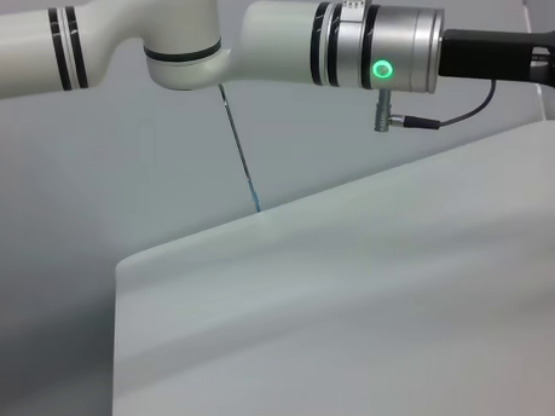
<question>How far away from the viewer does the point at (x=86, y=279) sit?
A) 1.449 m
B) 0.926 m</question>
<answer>B</answer>
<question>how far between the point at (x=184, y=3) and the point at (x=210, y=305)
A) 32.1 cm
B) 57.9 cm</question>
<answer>A</answer>
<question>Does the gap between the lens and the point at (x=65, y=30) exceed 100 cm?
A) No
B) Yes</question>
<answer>A</answer>
